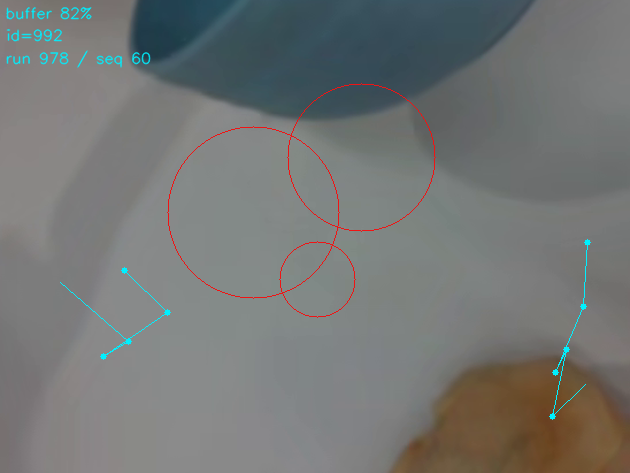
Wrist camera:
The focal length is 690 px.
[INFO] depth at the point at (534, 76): 11.0 in
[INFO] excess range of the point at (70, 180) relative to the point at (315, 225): 4.4 in
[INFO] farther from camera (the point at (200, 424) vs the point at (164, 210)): The point at (164, 210)
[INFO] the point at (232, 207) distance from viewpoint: 13.4 in
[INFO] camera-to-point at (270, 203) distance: 12.9 in
